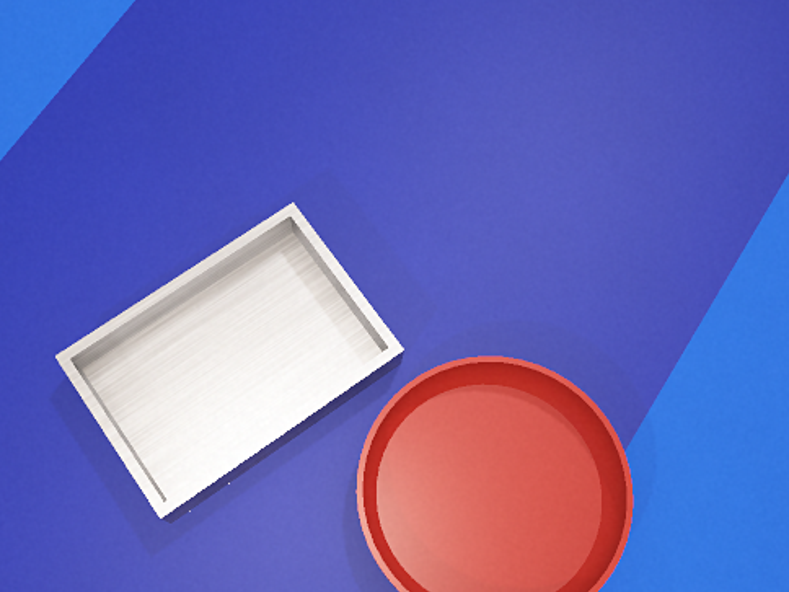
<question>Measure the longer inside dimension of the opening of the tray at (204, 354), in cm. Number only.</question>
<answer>8.5</answer>
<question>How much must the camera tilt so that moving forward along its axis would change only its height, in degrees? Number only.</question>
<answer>19</answer>
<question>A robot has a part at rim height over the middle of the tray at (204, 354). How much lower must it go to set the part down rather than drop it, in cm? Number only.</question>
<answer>1.4</answer>
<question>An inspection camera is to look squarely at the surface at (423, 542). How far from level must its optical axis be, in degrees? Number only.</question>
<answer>90</answer>
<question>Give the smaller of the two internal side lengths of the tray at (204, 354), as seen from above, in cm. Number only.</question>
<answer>5.6</answer>
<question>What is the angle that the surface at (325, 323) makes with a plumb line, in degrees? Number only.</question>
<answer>90</answer>
